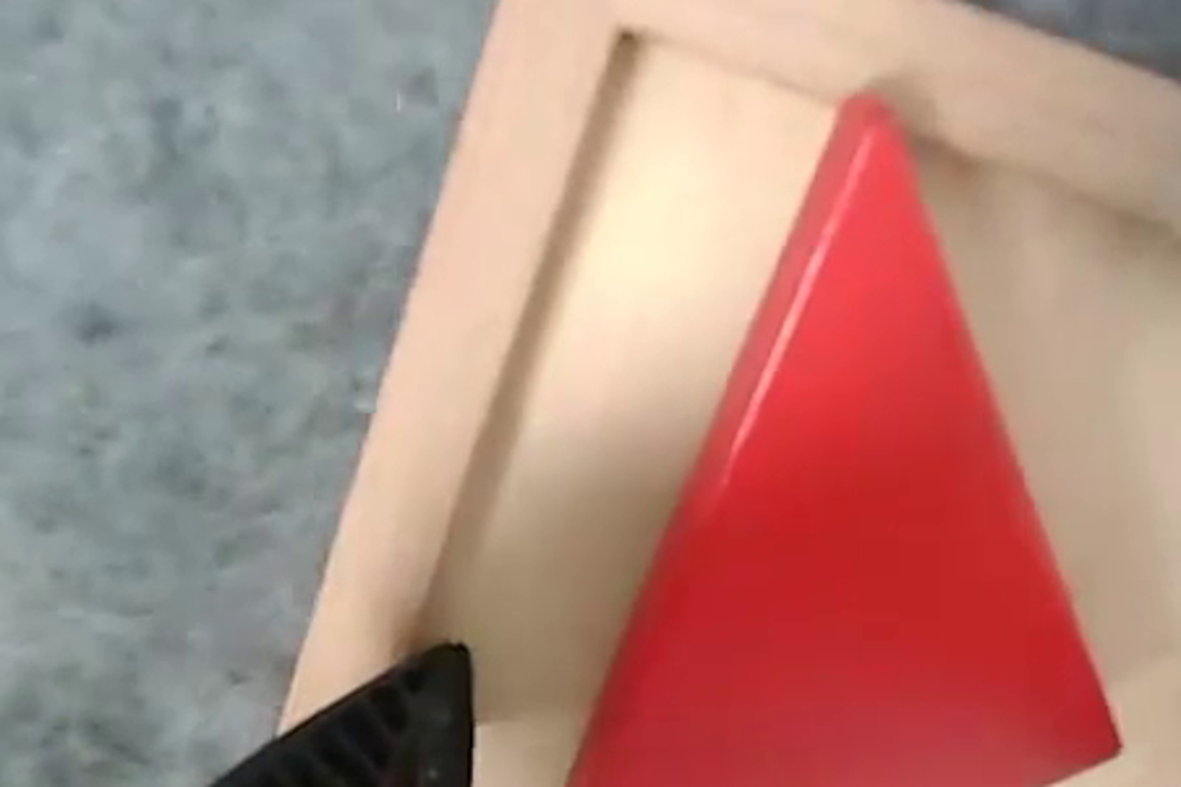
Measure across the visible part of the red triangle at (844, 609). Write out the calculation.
True size ≈ 5.0 cm
Opposite edges: (664, 534), (1115, 722)
Apparent size = √((1115 - 664)² + (722 - 534)²) = 489 px
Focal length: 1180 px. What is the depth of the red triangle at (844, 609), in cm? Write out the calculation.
Distance = focal length × true size / apparent size = 1180 × 5.0 / 489 = 12.1 cm
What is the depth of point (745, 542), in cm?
11.2
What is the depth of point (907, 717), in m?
0.119
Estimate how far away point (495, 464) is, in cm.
11.8
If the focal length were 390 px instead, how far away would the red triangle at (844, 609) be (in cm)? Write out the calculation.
Distance = focal length × true size / apparent size = 390 × 5.0 / 489 = 4.0 cm
